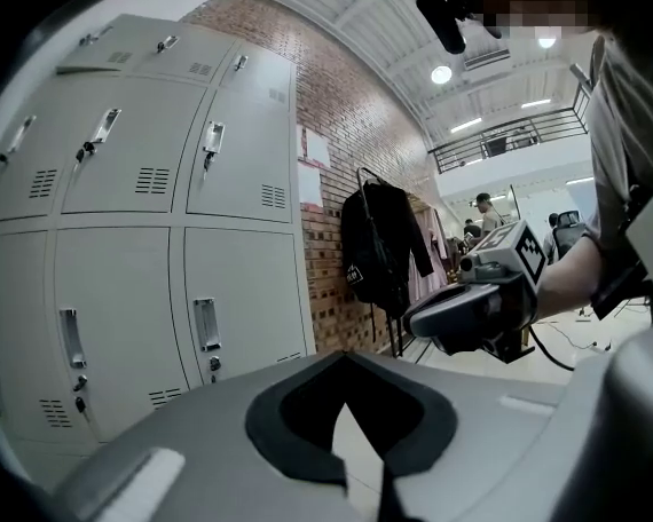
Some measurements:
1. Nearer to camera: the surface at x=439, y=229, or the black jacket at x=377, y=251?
the black jacket at x=377, y=251
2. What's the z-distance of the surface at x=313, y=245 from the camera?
approx. 1027 mm
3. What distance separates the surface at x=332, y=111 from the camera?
approx. 1374 mm
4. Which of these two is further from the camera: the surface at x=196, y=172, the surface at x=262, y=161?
the surface at x=262, y=161
